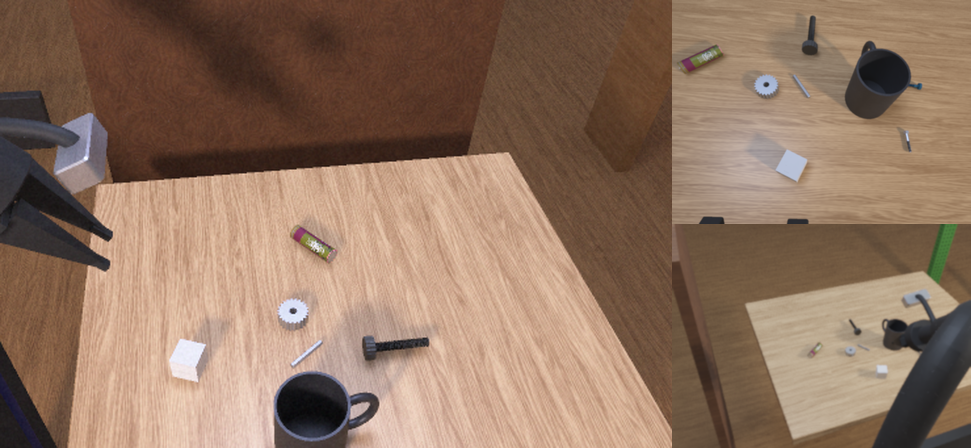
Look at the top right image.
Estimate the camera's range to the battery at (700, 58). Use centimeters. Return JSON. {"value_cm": 34.9}
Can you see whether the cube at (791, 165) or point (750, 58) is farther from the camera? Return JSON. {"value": "point (750, 58)"}
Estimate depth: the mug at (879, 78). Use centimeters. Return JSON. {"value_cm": 36.2}
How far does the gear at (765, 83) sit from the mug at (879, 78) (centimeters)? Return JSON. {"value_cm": 19.2}
